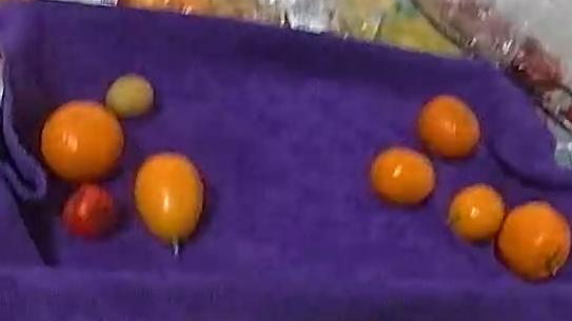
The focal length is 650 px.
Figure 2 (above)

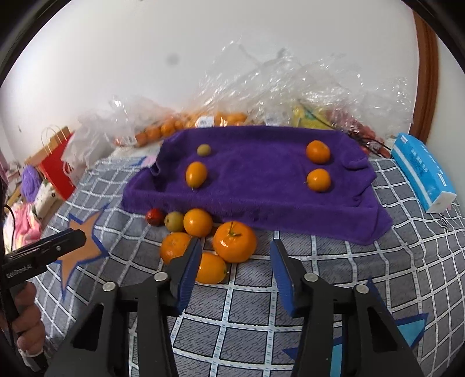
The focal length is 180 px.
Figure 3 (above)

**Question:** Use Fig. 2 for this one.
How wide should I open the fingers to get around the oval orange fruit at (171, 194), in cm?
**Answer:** 3.2 cm

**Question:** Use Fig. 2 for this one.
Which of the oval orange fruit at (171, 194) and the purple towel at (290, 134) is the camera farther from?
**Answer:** The purple towel is more distant.

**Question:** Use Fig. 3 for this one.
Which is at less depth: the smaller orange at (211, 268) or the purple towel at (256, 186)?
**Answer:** The smaller orange, it seems.

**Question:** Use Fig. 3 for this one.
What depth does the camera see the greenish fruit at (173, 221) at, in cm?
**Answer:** Looks like 20.4 cm.

